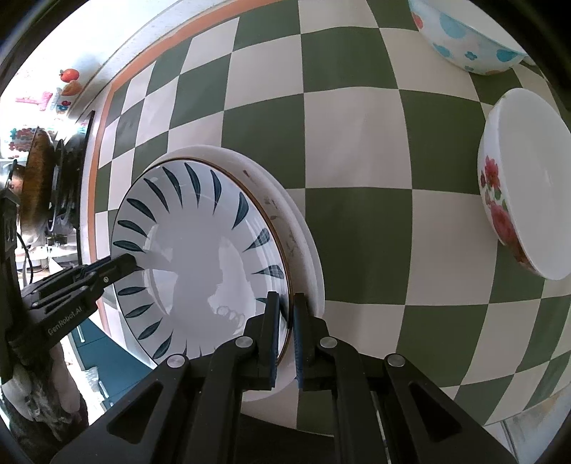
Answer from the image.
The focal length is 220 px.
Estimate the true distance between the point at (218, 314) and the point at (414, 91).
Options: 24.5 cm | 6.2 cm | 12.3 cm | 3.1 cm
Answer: 24.5 cm
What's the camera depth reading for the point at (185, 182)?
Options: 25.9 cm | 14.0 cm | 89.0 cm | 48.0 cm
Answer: 14.0 cm
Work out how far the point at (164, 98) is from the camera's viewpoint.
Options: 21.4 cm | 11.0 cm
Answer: 21.4 cm
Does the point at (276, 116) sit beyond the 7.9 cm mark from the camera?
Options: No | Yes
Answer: Yes
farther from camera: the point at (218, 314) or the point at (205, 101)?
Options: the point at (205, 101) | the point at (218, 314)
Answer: the point at (205, 101)
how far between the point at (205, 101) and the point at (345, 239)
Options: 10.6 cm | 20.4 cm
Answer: 20.4 cm
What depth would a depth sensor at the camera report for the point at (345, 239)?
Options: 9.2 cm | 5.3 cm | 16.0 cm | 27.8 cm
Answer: 16.0 cm
